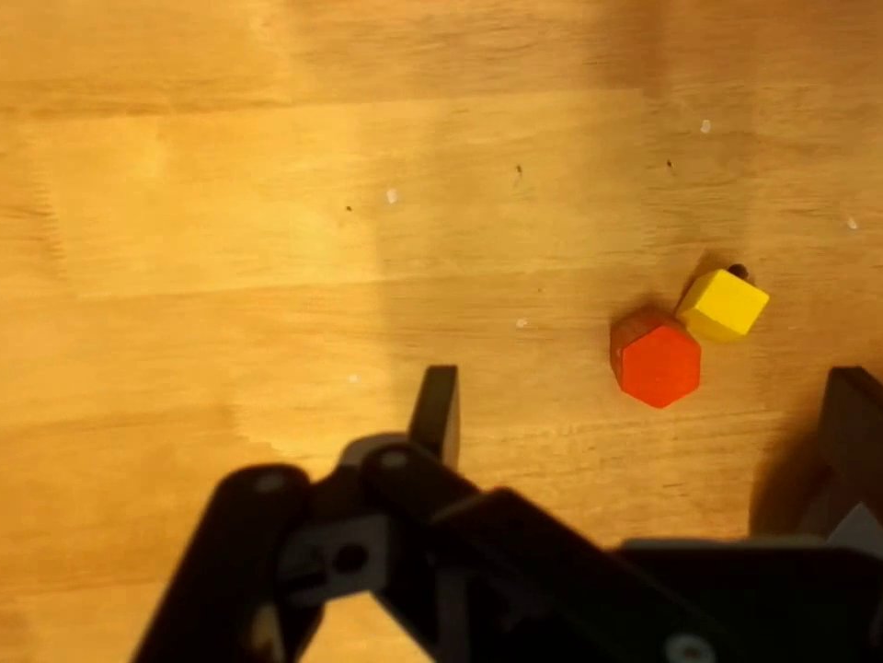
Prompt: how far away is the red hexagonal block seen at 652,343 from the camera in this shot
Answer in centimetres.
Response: About 29.1 centimetres from the camera.

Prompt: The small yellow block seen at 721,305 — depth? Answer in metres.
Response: About 0.298 metres.

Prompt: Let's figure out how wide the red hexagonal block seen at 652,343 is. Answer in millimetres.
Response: Looks like 37 millimetres.

